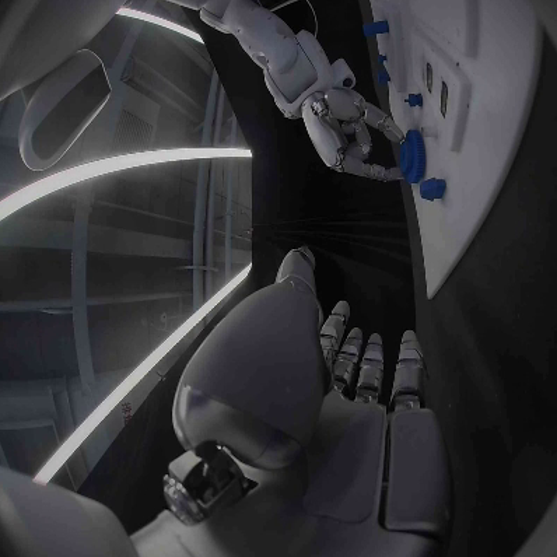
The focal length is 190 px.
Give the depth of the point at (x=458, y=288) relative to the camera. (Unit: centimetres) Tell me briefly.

The depth at the point at (x=458, y=288) is 11 cm.

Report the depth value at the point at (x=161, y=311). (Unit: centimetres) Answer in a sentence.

Measured from the camera, the point at (x=161, y=311) is 197 cm away.

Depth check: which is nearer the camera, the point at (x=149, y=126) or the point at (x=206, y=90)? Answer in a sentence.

Weighing the point at (x=149, y=126) against the point at (x=206, y=90) for camera distance, the nearer is the point at (x=149, y=126).

